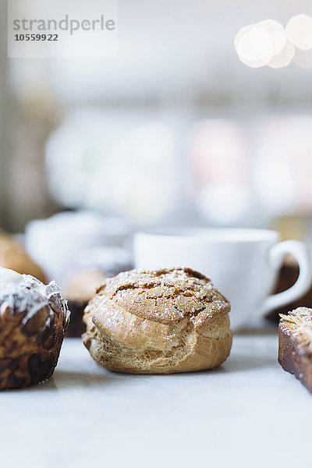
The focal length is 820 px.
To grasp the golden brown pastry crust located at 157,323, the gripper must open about 72 mm.
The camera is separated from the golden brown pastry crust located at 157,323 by 412 mm.
